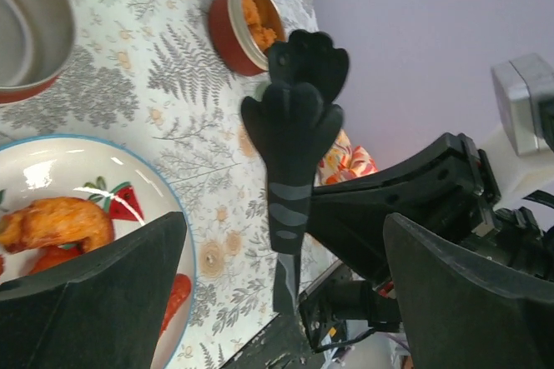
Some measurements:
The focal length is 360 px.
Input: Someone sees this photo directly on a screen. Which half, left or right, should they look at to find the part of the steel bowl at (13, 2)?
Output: Left
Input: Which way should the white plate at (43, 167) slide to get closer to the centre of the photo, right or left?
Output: Right
